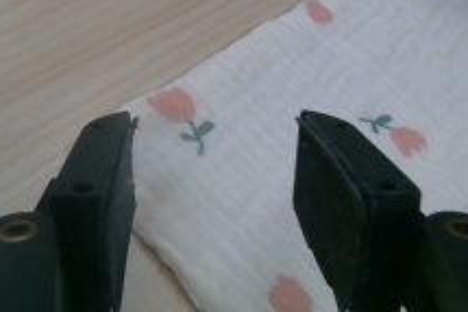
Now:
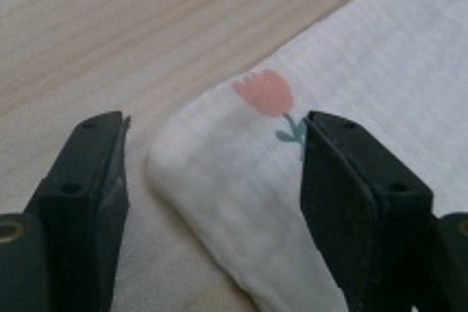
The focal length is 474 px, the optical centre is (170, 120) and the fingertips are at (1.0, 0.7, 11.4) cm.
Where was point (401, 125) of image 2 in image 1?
[281, 128]
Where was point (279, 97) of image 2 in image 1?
[184, 107]
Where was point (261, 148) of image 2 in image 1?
[168, 145]
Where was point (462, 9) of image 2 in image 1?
[337, 40]
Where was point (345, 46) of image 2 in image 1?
[239, 69]
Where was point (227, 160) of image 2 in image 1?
[141, 154]
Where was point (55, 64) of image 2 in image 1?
[11, 85]
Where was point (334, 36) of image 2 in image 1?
[231, 61]
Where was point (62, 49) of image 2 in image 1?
[16, 74]
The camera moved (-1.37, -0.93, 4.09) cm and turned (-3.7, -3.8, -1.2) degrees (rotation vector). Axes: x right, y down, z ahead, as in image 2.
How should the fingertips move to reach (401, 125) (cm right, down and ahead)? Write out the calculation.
Same point in image 1: (281, 128)
Lens distortion: small
Corrected for the turn = (281, 128) rotated by (3.7, 3.8, 1.2) degrees = (315, 100)
Parallax in x = 315 − 401 = -86 px
Pixels from centre = 315 − 170 = 145 px
Depth = (focal length × move right − pixels from centre × move ahead) / parallax = (474 × (-1.37) − 145 × 4.09) / (-86) = (-649.38 − 593.05) / (-86) = -1242.43 / (-86) = 14.4 cm
Right of the camera = (x − centre x) × depth / focal length = (401 − 170) × 14.4 / 474 = 7.0 cm
Down from the camera = (y − centre y) × depth / focal length = (125 − 120) × 14.4 / 474 = 0.2 cm
Offset = (right, down, depth) − fingertips = (7.0, 0.2, 14.4) − (1.0, 0.7, 11.4) = (6.0, -0.5, 3.0) cm
Between the fingers? no
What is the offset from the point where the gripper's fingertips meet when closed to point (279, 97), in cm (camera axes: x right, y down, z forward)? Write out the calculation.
Same point in image 1: (184, 107)
Lens distortion: small
Corrected for the turn = (184, 107) rotated by (3.7, 3.8, 1.2) degrees = (216, 77)
Parallax in x = 216 − 279 = -63 px
Pixels from centre = 216 − 170 = 46 px
Depth = (focal length × move right − pixels from centre × move ahead) / parallax = (474 × (-1.37) − 46 × 4.09) / (-63) = (-649.38 − 188.14) / (-63) = -837.52 / (-63) = 13.3 cm
Right of the camera = (x − centre x) × depth / focal length = (279 − 170) × 13.3 / 474 = 3.1 cm
Down from the camera = (y − centre y) × depth / focal length = (97 − 120) × 13.3 / 474 = -0.6 cm
Offset = (right, down, depth) − fingertips = (3.1, -0.6, 13.3) − (1.0, 0.7, 11.4) = (2.1, -1.3, 1.9) cm
Between the fingers? no
